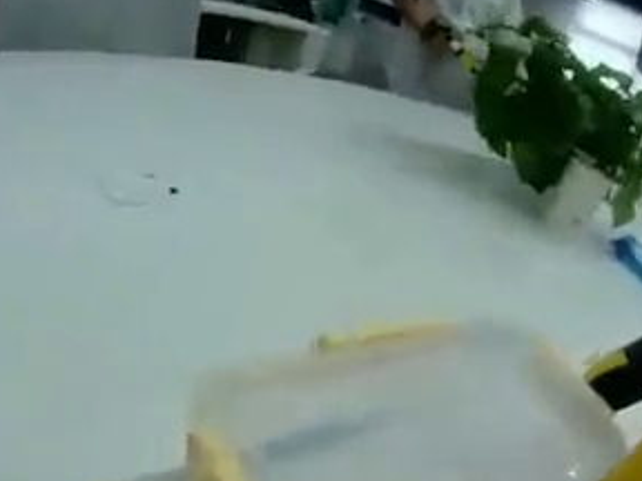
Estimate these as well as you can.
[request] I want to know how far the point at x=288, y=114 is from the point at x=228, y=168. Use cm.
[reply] I get 28 cm.
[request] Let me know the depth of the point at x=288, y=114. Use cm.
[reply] Looks like 72 cm.
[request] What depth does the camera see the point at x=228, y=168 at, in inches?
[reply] It's roughly 18 in from the lens.
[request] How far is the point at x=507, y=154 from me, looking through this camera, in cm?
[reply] Depth: 71 cm.
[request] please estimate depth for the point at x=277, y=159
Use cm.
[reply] Close to 53 cm.
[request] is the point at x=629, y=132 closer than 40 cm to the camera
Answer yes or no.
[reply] no
